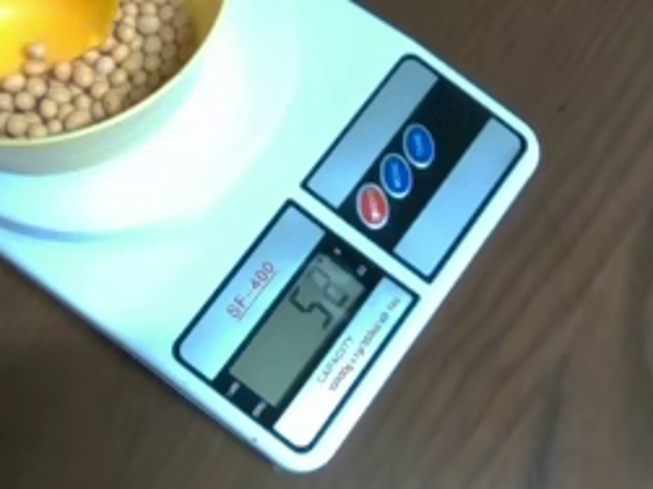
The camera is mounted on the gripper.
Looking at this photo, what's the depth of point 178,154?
Point 178,154 sits about 27.5 cm away.
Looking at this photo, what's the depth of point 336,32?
Point 336,32 sits about 31.6 cm away.
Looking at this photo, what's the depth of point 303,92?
Point 303,92 sits about 30.5 cm away.
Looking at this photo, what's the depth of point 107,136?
Point 107,136 sits about 23.4 cm away.
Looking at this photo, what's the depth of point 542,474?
Point 542,474 sits about 28.7 cm away.
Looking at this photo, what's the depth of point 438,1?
Point 438,1 sits about 35.5 cm away.
